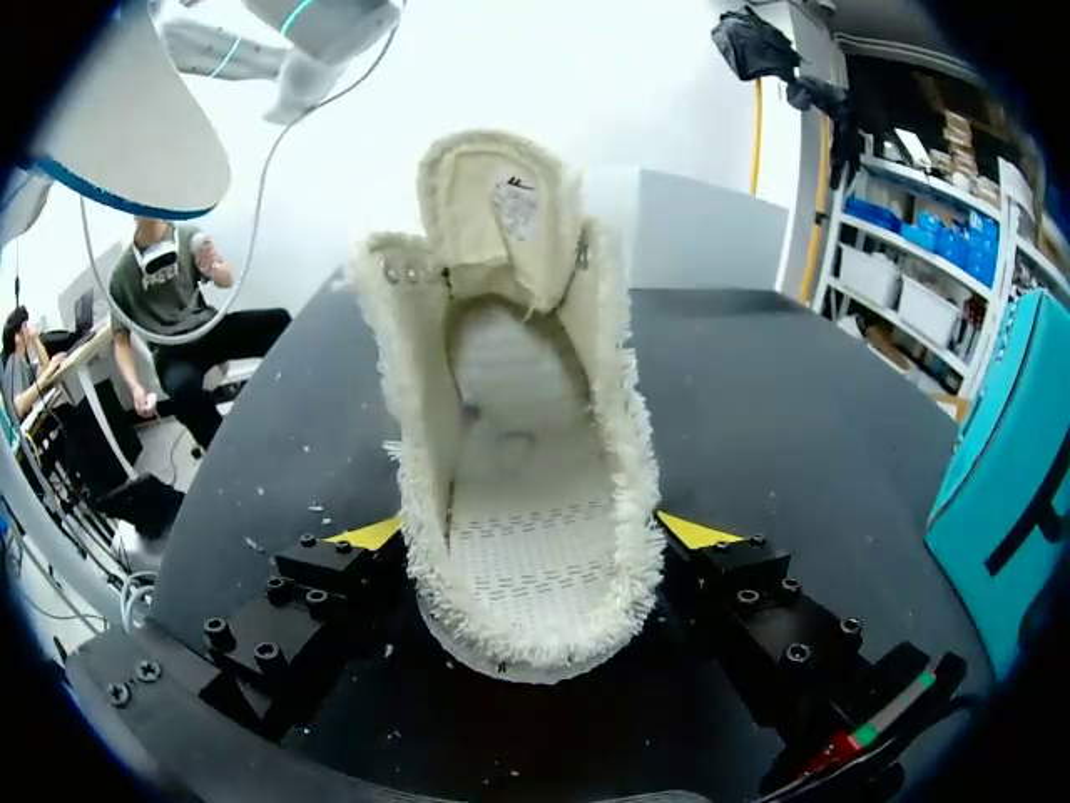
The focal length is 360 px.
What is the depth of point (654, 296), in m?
0.366
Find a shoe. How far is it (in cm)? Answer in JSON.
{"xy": [562, 606], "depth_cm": 8.5}
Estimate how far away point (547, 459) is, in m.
0.140
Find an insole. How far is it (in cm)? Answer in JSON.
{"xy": [532, 497], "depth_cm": 12.3}
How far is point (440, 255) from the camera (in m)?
0.155
